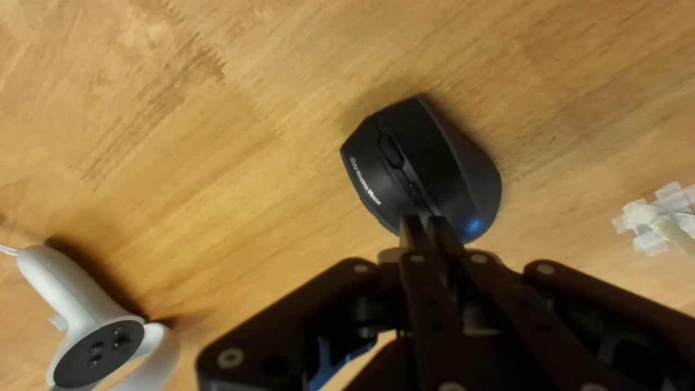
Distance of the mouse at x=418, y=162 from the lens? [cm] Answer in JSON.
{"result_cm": 19.7}
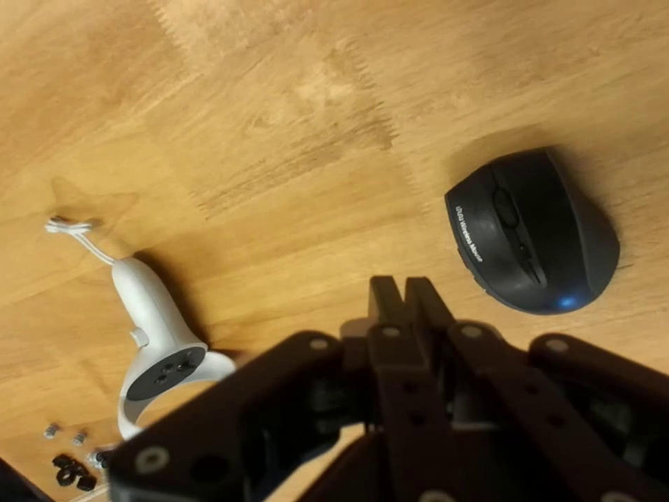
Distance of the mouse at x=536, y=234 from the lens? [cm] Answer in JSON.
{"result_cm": 24.4}
